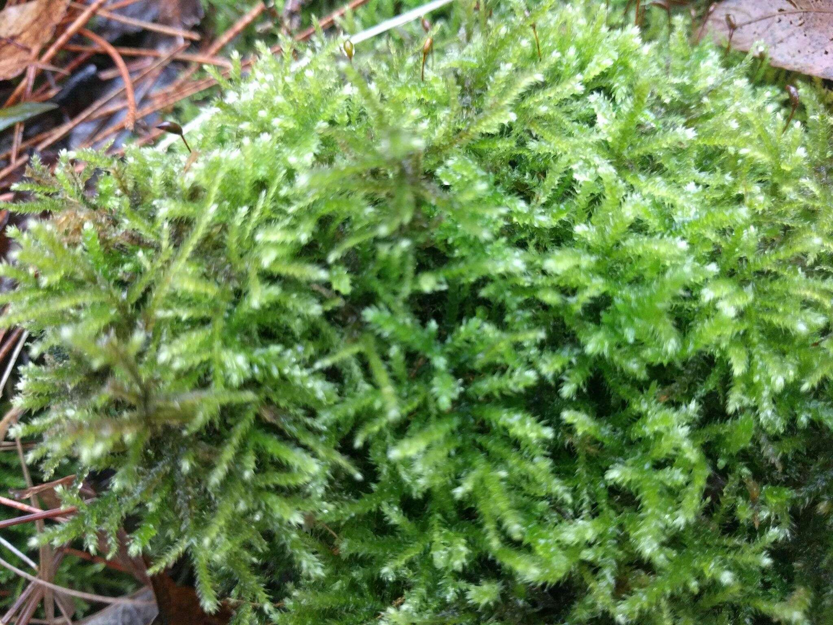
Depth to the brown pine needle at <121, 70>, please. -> Estimated at 10.9 cm.
